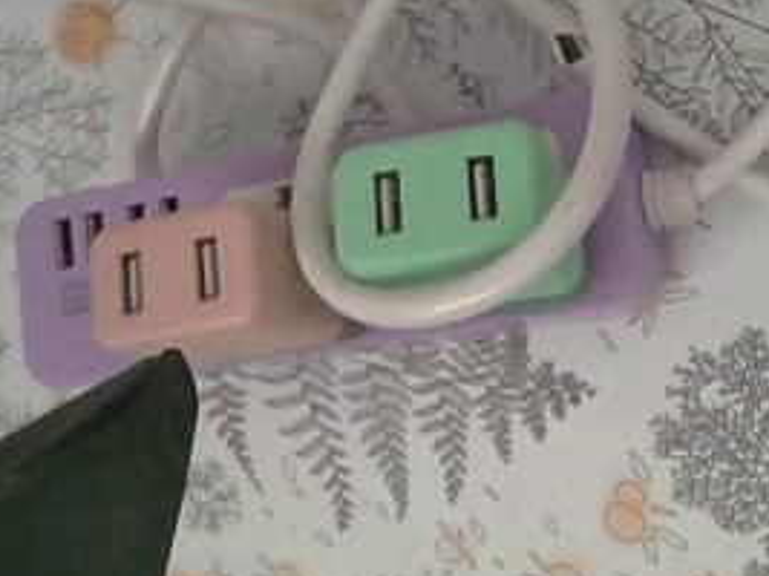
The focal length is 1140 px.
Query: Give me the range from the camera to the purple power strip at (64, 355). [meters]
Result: 0.281 meters
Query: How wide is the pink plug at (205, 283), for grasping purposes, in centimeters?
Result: 4.2 centimeters
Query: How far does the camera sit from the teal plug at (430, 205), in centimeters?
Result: 20.6 centimeters
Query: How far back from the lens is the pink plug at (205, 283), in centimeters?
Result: 21.8 centimeters
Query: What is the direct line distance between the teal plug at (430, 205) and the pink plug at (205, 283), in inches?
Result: 1.9 inches
